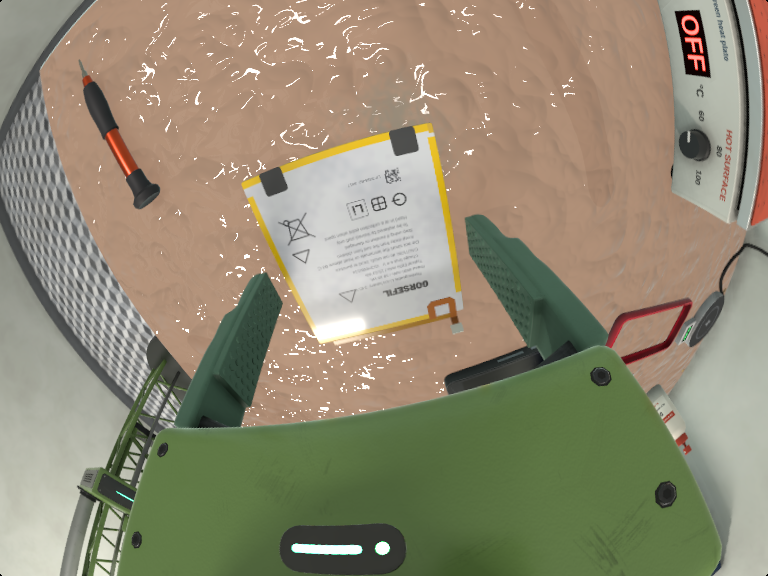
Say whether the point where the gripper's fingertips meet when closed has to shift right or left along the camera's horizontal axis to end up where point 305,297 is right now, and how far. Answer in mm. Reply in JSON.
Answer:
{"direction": "left", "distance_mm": 38}

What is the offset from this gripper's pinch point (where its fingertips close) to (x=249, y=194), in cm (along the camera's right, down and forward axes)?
(-5.9, -3.4, -1.5)

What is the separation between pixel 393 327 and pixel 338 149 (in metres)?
0.11

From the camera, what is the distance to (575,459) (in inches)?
1.18

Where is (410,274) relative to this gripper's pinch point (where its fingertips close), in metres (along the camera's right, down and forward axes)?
(0.024, 0.005, 0.018)

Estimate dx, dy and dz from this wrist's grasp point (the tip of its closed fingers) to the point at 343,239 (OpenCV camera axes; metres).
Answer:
(-0.013, -0.012, 0.003)

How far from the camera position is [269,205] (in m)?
0.14

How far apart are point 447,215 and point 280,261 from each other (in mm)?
94

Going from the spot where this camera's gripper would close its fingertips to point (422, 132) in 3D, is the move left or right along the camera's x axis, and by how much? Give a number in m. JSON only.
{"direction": "right", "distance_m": 0.027}

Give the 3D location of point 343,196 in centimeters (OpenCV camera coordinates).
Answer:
(-2.0, -4.5, 13.6)

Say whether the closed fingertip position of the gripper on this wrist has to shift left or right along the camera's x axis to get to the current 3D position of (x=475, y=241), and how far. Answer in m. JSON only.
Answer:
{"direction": "right", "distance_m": 0.050}

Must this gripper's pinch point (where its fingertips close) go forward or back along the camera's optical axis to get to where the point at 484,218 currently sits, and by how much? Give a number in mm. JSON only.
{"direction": "back", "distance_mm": 18}

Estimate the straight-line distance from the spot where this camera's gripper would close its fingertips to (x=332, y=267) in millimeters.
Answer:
23

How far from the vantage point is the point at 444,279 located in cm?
16.6

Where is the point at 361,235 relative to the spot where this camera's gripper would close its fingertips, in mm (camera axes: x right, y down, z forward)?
(-3, -14, 3)

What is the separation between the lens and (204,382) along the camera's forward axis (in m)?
0.08

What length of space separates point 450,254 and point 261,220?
0.10 metres

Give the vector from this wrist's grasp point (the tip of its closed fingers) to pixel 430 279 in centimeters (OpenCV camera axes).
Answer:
(3.6, 0.8, 2.0)

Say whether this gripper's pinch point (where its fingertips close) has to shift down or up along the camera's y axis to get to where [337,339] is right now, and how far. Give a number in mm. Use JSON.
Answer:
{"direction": "down", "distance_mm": 47}

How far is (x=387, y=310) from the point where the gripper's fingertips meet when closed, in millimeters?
42
